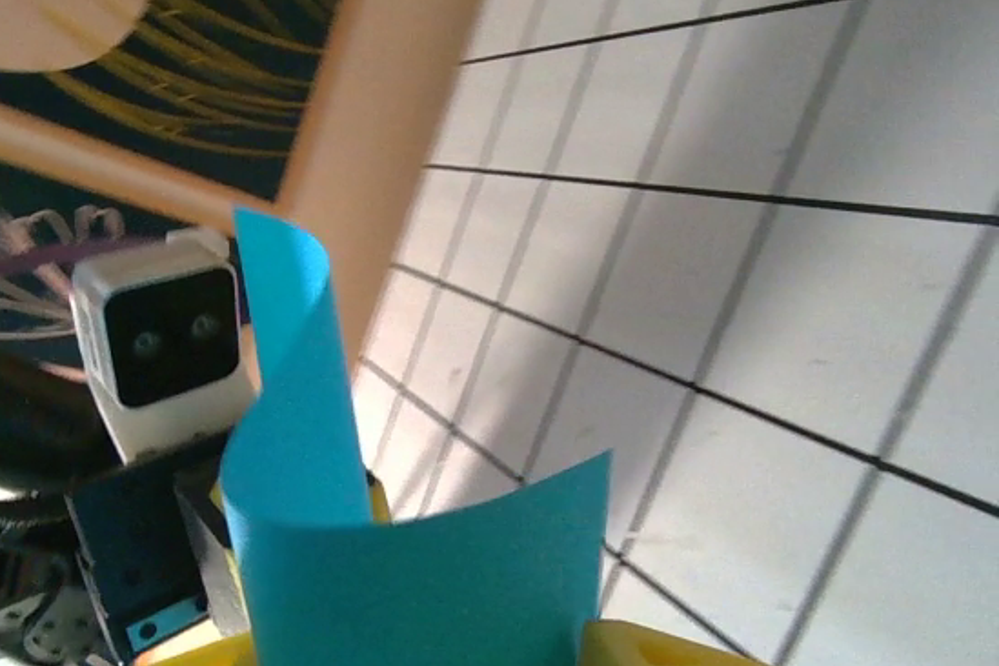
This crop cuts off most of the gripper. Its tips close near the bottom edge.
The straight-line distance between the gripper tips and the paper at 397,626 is 0.023 m.
